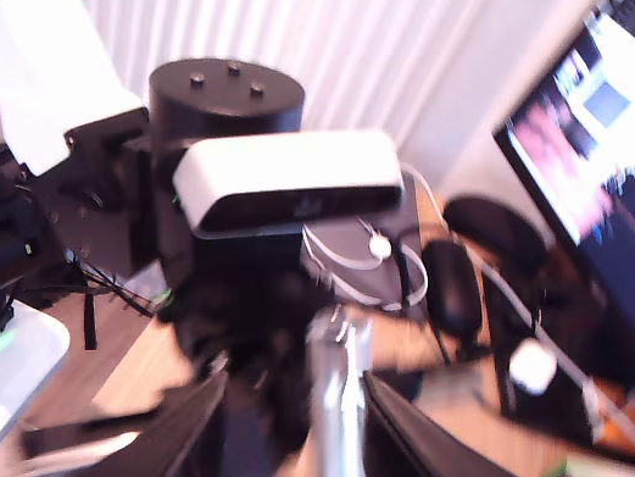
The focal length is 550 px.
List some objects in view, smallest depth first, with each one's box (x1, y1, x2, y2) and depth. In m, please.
- black computer mouse: [422, 239, 483, 342]; 0.686 m
- white cable: [303, 226, 383, 271]; 0.744 m

